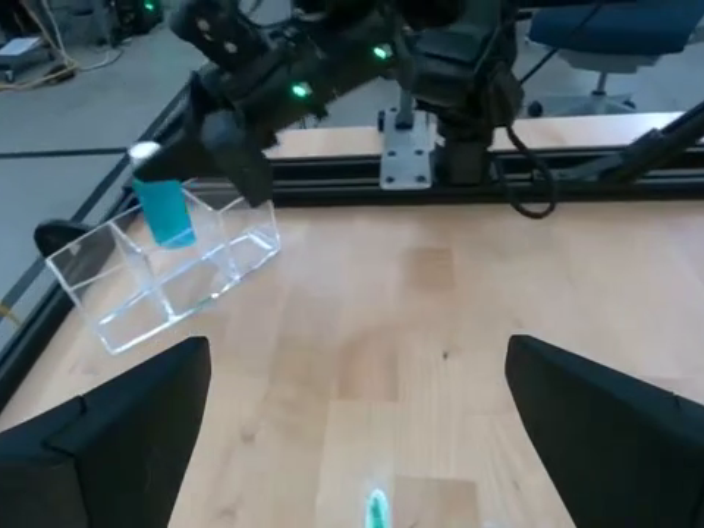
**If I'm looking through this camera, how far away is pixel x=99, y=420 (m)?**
Depth: 0.063 meters.

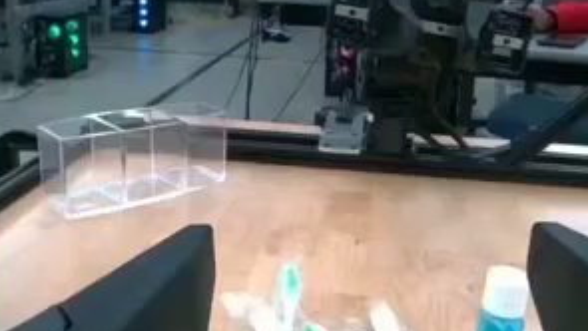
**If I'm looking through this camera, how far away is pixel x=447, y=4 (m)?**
Depth: 0.570 meters.

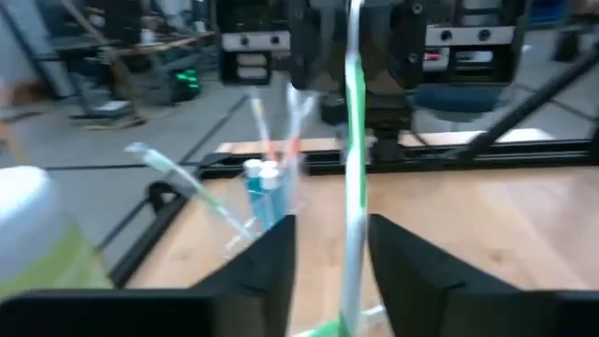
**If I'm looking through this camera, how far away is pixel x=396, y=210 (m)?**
Depth: 0.464 meters.

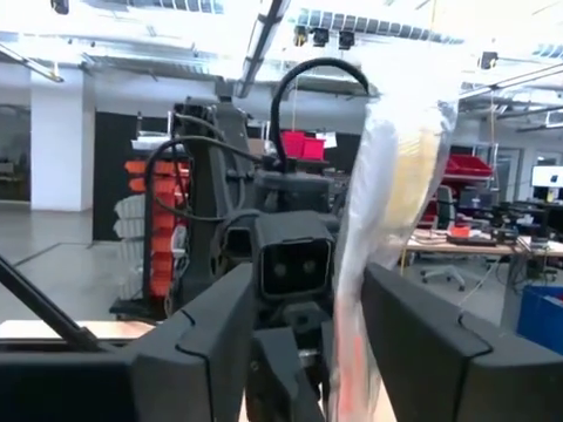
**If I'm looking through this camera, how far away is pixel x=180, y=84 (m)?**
Depth: 5.209 meters.

